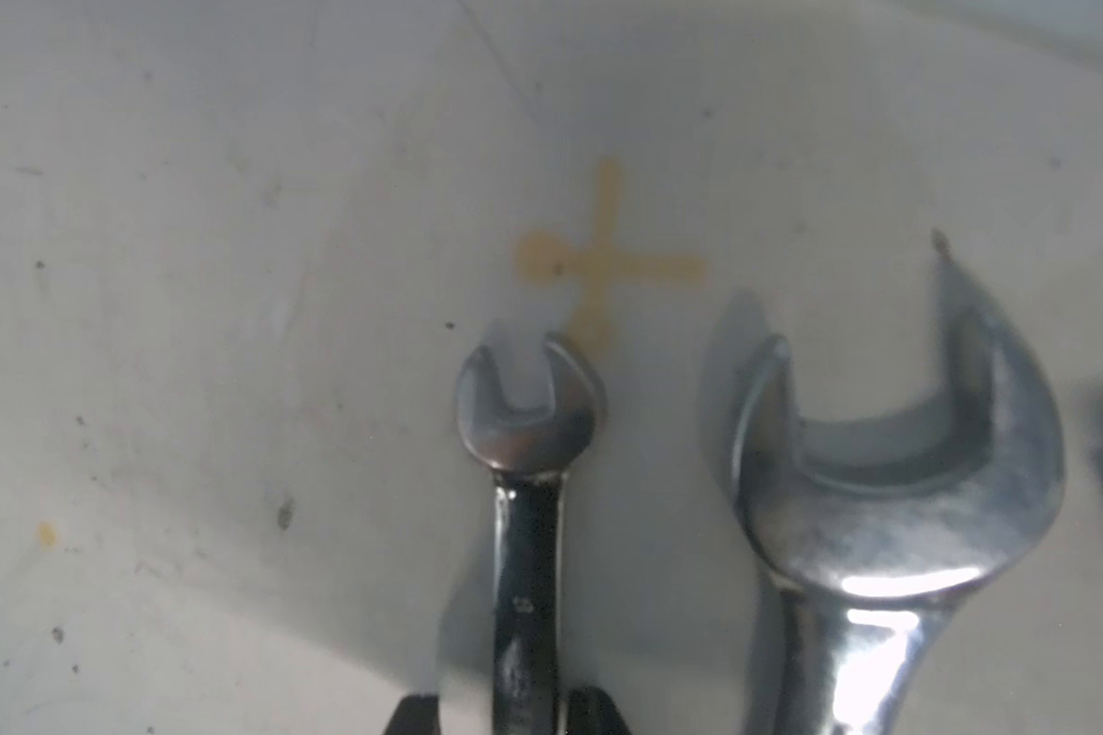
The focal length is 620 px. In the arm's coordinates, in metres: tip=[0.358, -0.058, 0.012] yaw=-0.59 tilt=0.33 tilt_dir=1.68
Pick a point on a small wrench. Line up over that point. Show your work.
Small wrench: pixel (528, 526)
Where the gripper would land: (505, 697)
Gap right in the picture ~ 0.003 m
Gap up in the picture ~ 0.026 m
Picture right, in the arm's axes = (cos(yaw), sin(yaw)) = (cos(-0.59), sin(-0.59)) = (0.831, -0.556)
Picture up, in the arm's axes = (-sin(yaw), cos(yaw)) = (0.556, 0.831)
Move = gap right * picture right + gap up * picture up = 0.003 * (0.831, -0.556) + 0.026 * (0.556, 0.831) = (0.017, 0.020) m
New position = tip + move = (0.358, -0.058) + (0.017, 0.020) = (0.375, -0.038) m
Length of the move = sqrt(0.017**2 + 0.020**2) = 0.026 m
Already lined up (within 0.02 m)? 0.026 >= 0.02, so no
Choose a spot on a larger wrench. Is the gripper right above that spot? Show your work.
Larger wrench: pixel (871, 526)
Where the gripper would land: (505, 697)
Gap right in the picture ~ 0.047 m
Gap up in the picture ~ 0.032 m
Picture right, in the arm's axes = (cos(yaw), sin(yaw)) = (cos(-0.59), sin(-0.59)) = (0.831, -0.556)
Picture up, in the arm's axes = (-sin(yaw), cos(yaw)) = (0.556, 0.831)
Move = gap right * picture right + gap up * picture up = 0.047 * (0.831, -0.556) + 0.032 * (0.556, 0.831) = (0.057, 0.000) m
New position = tip + move = (0.358, -0.058) + (0.057, 0.000) = (0.415, -0.058) m
Length of the move = sqrt(0.057**2 + 0.000**2) = 0.057 m
Lined up (within 0.02 m)? 0.057 >= 0.02, so no
